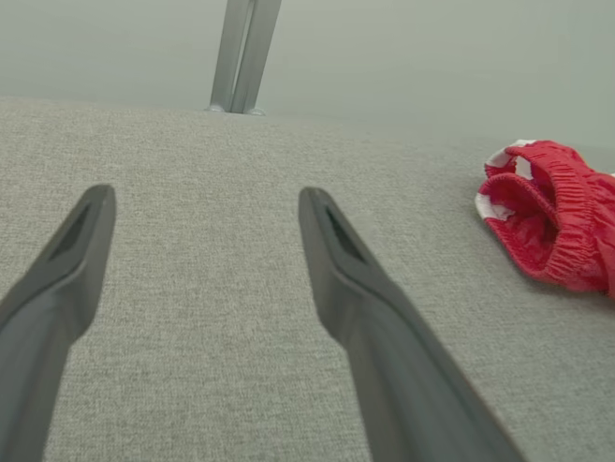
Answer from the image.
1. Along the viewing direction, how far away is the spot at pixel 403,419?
Roughly 6.9 centimeters from the viewpoint.
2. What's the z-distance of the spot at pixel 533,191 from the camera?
Its depth is about 31.5 centimeters.
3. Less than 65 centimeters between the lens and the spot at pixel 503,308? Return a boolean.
True
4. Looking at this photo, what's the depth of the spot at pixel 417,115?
It's roughly 83.3 centimeters from the lens.
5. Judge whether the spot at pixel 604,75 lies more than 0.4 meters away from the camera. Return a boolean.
True
